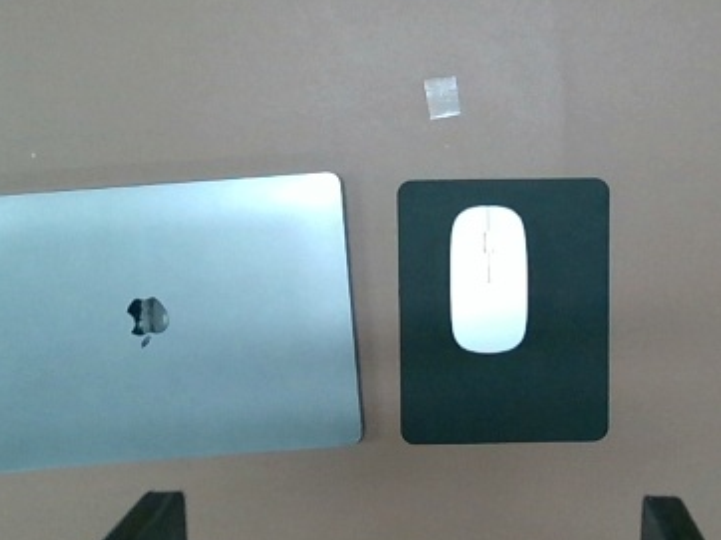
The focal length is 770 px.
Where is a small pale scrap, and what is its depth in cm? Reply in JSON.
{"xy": [443, 88], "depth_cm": 59.1}
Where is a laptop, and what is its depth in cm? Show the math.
Pixel: (164, 321)
Endpoints: (140, 187), (160, 457)
Apparent size = √((160 - 140)² + (457 - 187)²) = 271 px
True size ≈ 20.9 cm
Distance = focal length · true size / apparent size = 770 · 20.9 / 271 = 59.4 cm
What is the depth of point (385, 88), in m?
0.590
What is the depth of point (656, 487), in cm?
61.6
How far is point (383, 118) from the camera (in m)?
0.591
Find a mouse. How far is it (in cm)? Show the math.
Pixel: (486, 234)
Endpoints: (488, 206), (488, 353)
Apparent size = 353 - 206 = 147 px
True size ≈ 11.5 cm
Distance = focal length · true size / apparent size = 770 · 11.5 / 147 = 60.2 cm
